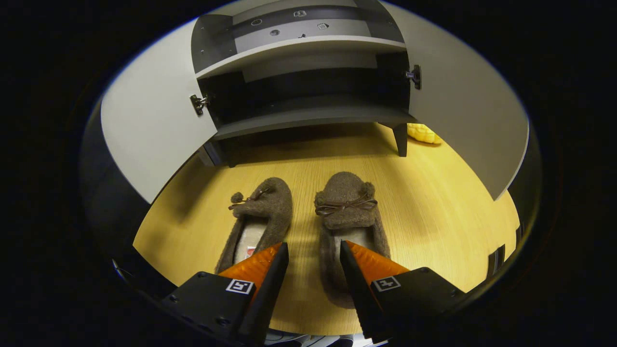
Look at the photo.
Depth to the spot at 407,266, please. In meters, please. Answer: Maybe 0.147m.
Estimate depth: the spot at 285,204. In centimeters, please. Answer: Estimated at 22.1cm.
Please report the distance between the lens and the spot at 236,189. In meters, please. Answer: The spot at 236,189 sits about 0.318m away.
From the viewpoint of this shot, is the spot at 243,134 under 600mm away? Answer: Yes.
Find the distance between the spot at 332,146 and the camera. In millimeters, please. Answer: It's 400mm away.
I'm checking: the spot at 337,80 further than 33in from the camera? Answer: No.
